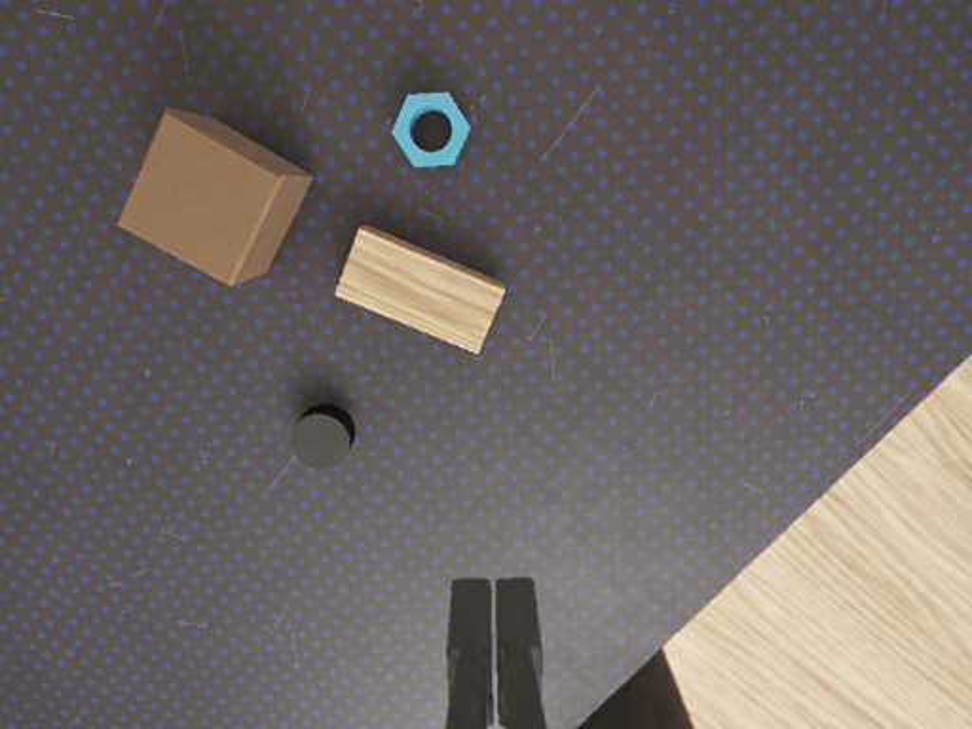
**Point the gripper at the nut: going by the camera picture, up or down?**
up

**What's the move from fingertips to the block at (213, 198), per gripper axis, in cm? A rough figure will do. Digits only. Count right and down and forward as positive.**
[-10, -8, 12]

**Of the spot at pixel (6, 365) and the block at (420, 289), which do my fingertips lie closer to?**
block at (420, 289)

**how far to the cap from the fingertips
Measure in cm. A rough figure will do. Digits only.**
17

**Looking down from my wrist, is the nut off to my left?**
yes

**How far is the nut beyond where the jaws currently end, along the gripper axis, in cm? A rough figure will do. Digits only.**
15

